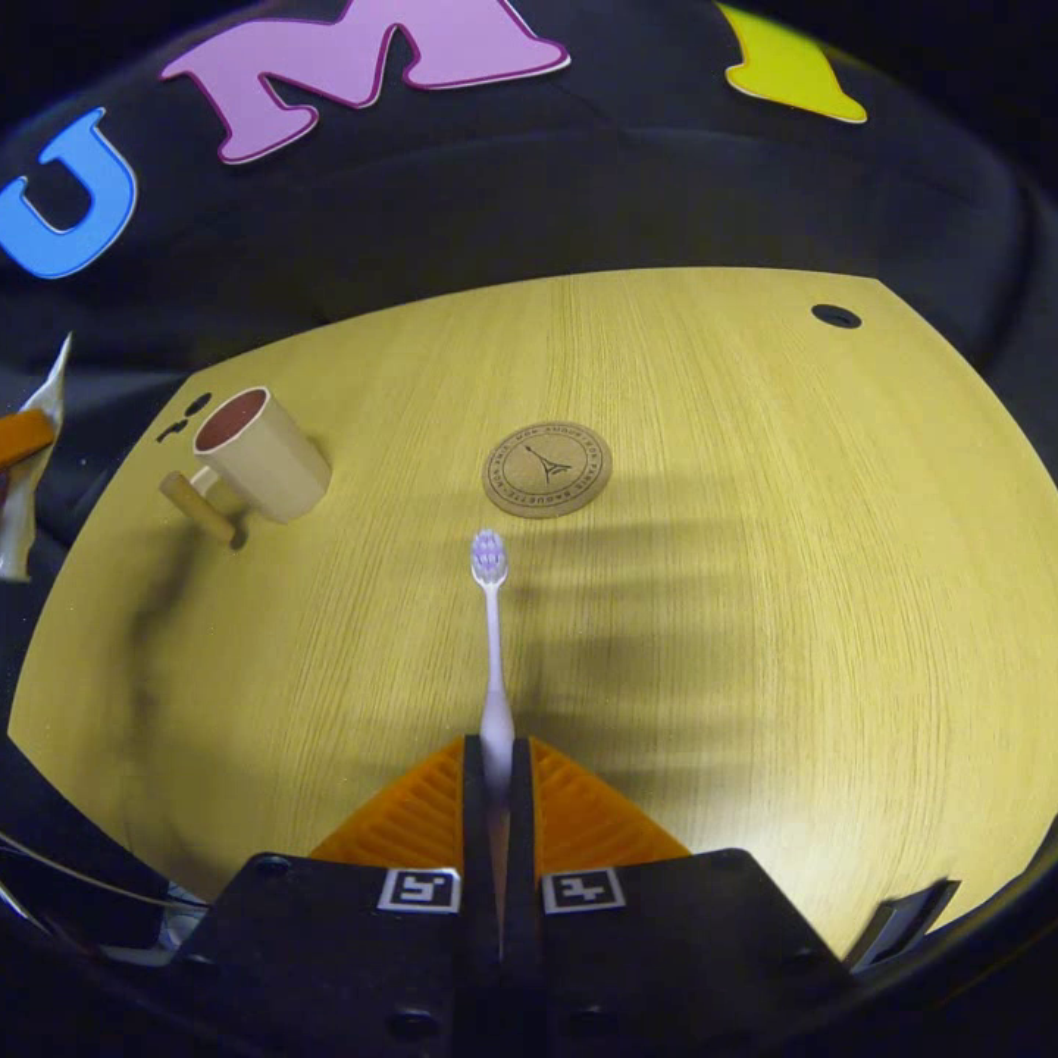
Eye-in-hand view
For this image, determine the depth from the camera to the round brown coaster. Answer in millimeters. ~333 millimetres
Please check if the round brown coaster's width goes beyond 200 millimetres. No
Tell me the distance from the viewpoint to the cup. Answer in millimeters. ~320 millimetres
